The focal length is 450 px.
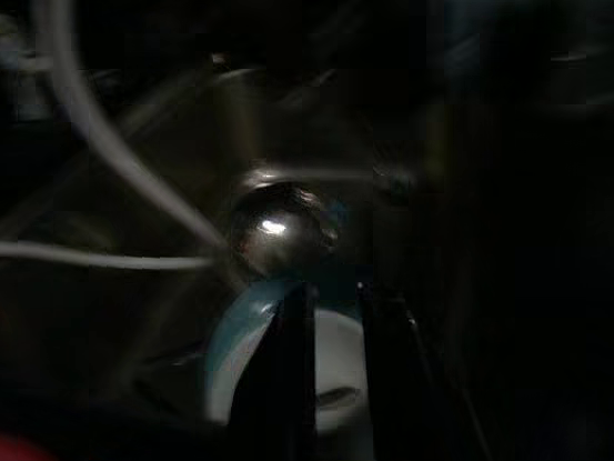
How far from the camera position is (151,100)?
51.5 cm

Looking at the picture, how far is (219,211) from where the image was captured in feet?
1.90

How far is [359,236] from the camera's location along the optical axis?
0.53 meters

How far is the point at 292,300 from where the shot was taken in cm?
9.7

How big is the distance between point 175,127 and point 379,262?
0.922ft

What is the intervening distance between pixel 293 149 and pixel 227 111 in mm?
101

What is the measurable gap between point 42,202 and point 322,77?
1.146 ft

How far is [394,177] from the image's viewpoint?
57.8cm

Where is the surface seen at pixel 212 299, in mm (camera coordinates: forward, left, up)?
(507, 105, -77)

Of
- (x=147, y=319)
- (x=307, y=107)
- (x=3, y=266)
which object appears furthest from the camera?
(x=307, y=107)

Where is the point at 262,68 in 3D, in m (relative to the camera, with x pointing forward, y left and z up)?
(0.579, 0.057, 0.209)

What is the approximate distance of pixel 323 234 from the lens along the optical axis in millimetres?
522

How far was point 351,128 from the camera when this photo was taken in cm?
59.2

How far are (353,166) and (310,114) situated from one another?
9.1cm

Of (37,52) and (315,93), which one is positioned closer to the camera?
(37,52)

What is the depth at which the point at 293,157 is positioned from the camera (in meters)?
0.62

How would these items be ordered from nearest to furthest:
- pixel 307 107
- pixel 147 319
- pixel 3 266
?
1. pixel 3 266
2. pixel 147 319
3. pixel 307 107

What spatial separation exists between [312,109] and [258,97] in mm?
72

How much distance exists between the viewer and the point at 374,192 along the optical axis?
589mm

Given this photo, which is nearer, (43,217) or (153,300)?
(43,217)

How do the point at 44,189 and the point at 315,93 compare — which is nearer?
the point at 44,189

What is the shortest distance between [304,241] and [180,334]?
16.7 cm

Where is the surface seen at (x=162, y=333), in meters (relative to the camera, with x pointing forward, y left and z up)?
(0.473, 0.151, -0.108)
